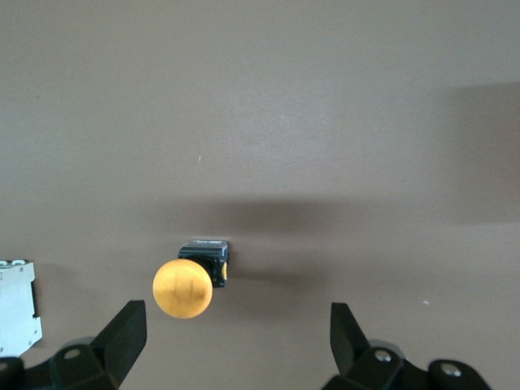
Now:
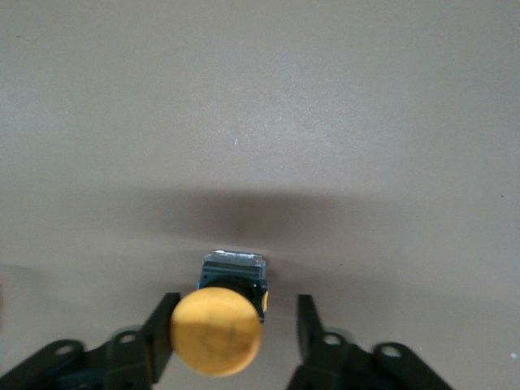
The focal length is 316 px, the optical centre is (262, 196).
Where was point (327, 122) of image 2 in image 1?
[265, 137]
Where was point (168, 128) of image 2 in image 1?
[150, 153]
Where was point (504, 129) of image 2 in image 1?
[399, 130]
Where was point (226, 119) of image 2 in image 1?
[191, 142]
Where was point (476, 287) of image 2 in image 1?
[392, 252]
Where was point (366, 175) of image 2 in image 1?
[299, 175]
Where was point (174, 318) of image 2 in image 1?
[154, 281]
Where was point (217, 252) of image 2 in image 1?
[193, 241]
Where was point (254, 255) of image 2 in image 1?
[221, 241]
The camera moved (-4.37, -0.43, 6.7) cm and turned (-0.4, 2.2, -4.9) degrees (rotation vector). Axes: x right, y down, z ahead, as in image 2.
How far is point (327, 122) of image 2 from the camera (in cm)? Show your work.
Match in image 1: (265, 137)
Lens distortion: small
With the camera's turn undone = (265, 137) rotated by (0.4, -2.2, 4.9) degrees = (258, 135)
Parallax in x = 258 - 327 = -69 px
Pixels from centre = 258 - 262 = -4 px
Depth = (focal length · move right - pixels from centre · move ahead) / parallax = (316 · (-4.37) - (-4) · 6.7) / (-69) = (-1380.92 - (-26.8)) / (-69) = -1354.12 / (-69) = 19.6 cm
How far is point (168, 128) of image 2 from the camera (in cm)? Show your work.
Match in image 1: (150, 153)
Lens distortion: small
With the camera's turn undone = (150, 153) rotated by (0.4, -2.2, 4.9) degrees = (140, 140)
Parallax in x = 140 - 168 = -28 px
Pixels from centre = 140 - 262 = -122 px
Depth = (focal length · move right - pixels from centre · move ahead) / parallax = (316 · (-4.37) - (-122) · 6.7) / (-28) = (-1380.92 - (-817.4)) / (-28) = -563.52 / (-28) = 20.1 cm
